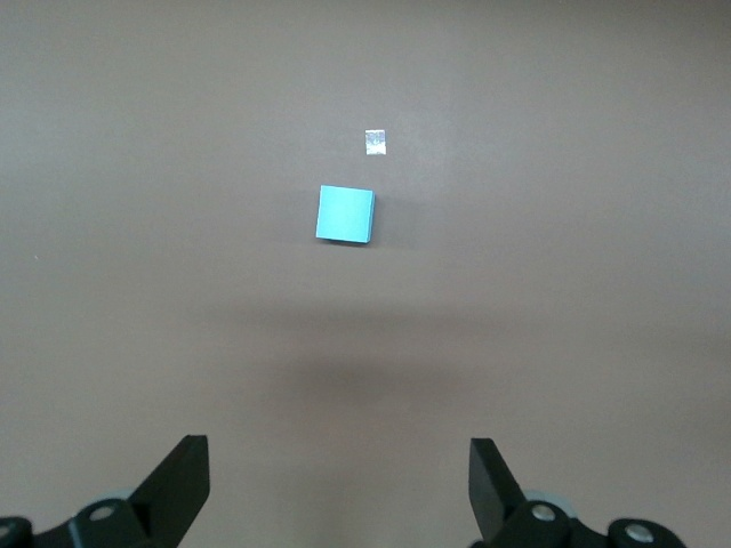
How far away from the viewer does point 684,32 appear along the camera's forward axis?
0.53 m

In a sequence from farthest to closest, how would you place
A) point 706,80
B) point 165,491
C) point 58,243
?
point 58,243 → point 706,80 → point 165,491

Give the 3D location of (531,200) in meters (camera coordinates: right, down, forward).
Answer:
(0.207, -0.100, 0.562)

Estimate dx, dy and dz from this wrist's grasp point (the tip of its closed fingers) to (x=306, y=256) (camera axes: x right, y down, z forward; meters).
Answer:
(-0.072, -0.092, 0.419)

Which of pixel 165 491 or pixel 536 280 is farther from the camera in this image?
pixel 536 280

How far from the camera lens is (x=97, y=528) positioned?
0.10m

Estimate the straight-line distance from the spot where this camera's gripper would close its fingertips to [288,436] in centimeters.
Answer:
49.2

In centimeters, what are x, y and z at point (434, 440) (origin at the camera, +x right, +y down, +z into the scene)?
(9.1, 22.3, 61.1)

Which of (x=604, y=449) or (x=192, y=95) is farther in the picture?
(x=604, y=449)

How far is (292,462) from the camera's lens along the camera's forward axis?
62.3 cm

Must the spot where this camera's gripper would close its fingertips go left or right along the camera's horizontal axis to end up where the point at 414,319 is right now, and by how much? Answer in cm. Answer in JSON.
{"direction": "right", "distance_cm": 7.0}

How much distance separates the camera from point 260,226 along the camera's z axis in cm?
57.9

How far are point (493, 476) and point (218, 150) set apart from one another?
1.779ft

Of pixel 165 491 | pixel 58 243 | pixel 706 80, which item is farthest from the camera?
pixel 58 243

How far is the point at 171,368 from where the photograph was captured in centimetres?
61.1

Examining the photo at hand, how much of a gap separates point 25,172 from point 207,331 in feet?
1.02

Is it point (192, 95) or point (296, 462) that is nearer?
point (192, 95)

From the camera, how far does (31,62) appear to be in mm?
553

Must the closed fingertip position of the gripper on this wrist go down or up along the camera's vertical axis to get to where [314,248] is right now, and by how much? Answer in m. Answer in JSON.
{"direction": "up", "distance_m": 0.102}

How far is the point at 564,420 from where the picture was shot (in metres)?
0.60

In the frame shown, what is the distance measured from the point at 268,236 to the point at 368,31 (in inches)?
11.14

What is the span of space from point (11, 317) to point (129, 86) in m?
0.36

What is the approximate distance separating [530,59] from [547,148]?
0.11 metres

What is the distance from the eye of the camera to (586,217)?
0.56 metres

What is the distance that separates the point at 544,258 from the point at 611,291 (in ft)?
0.33

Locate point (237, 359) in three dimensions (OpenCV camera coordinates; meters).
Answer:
(-0.181, 0.110, 0.606)

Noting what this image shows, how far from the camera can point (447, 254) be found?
1.898 ft
